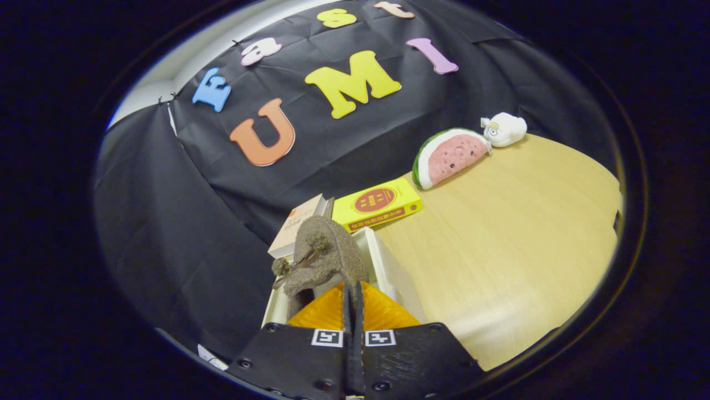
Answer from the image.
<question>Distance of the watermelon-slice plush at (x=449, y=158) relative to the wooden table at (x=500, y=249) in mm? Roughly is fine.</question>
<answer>roughly 358 mm</answer>
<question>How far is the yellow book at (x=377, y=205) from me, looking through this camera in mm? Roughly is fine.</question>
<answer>roughly 519 mm</answer>
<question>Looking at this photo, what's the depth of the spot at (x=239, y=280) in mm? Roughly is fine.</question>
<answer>roughly 695 mm</answer>
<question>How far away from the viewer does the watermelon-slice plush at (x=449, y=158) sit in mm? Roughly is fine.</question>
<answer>roughly 492 mm</answer>
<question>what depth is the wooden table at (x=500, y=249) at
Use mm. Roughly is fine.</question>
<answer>roughly 248 mm</answer>
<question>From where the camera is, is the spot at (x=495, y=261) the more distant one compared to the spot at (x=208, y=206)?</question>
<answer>nope</answer>
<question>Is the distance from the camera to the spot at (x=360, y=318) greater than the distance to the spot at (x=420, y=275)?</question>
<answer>nope</answer>
